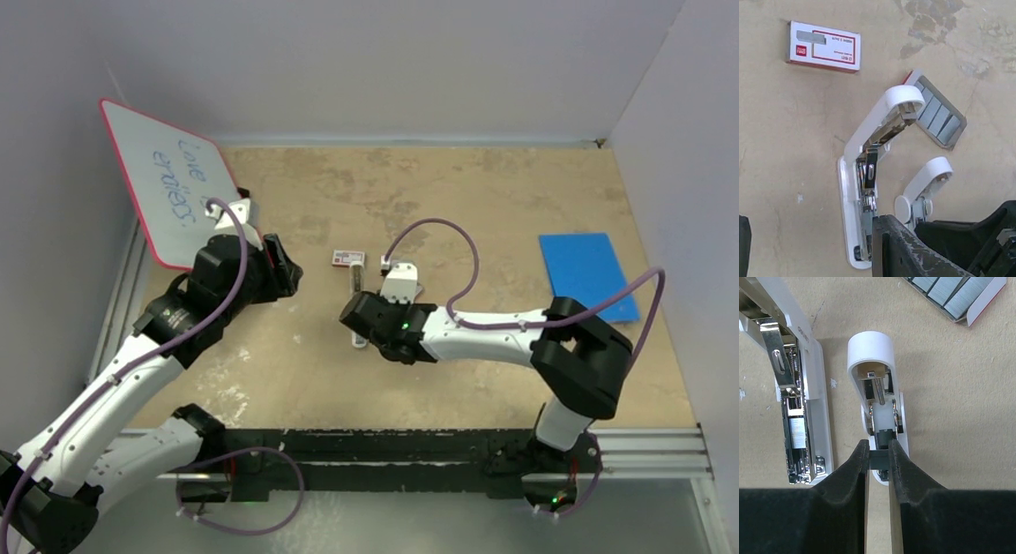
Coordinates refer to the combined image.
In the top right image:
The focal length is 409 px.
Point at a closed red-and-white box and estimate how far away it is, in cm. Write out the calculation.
Position in the image: (824, 46)
Endpoints: (789, 41), (861, 53)
Size in the image = sqrt((861 - 789)^2 + (53 - 41)^2) = 73 px
Actual size: about 6.8 cm
Distance from the camera = focal length * actual size / size in the image = 409 * 6.8 / 73 = 38.1 cm
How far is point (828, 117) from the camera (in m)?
0.383
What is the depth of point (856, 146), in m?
0.346
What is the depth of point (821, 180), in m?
0.373
